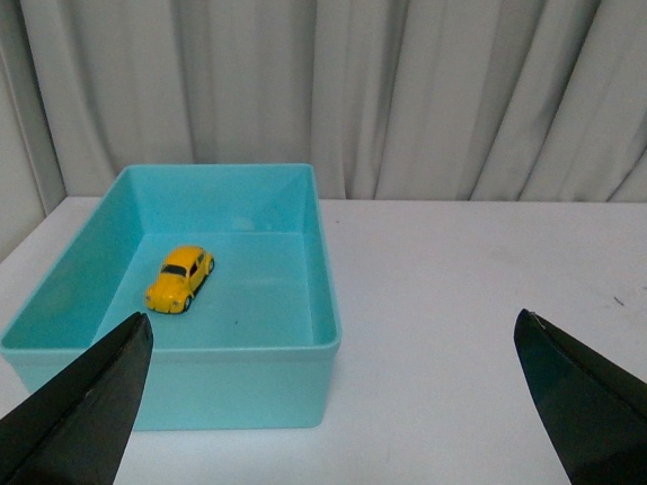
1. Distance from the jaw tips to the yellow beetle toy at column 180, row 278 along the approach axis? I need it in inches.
~11.5in
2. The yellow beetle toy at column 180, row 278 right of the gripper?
no
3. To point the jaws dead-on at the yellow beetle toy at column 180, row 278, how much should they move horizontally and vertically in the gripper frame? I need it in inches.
left: 4.5in / down: 8.3in
